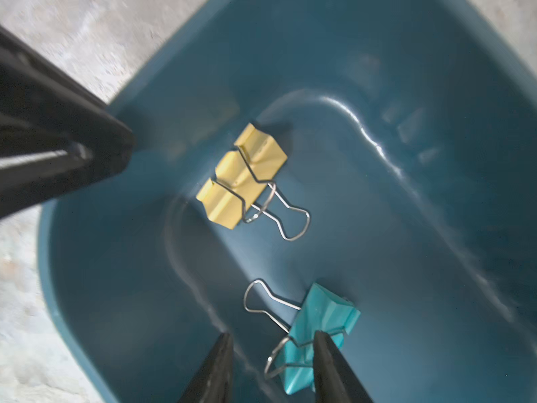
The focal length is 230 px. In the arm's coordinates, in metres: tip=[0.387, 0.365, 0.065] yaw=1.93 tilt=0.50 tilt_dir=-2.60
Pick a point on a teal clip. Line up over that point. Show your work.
Teal clip: at (326, 313)
Spot straight below the gripper: (280, 305)
Offset right in the image ≈ 0.025 m
Offset up in the image ≈ 0.001 m
Image right, in the arm's axes = (cos(yaw), sin(yaw)) = (cos(1.93), sin(1.93)) = (-0.352, 0.936)
Image up, in the arm's axes = (-sin(yaw), cos(yaw)) = (-0.936, -0.352)
Move = offset right · image right + offset up · image up = 0.025 · (-0.352, 0.936) + 0.001 · (-0.936, -0.352) = (-0.010, 0.023) m
Target = tip + move = (0.387, 0.365) + (-0.010, 0.023) = (0.377, 0.388) m
Length of the move = √((-0.010)² + 0.023²) = 0.025 m
Lined up already (within 0.02 m)? 0.025 ≥ 0.02, so no
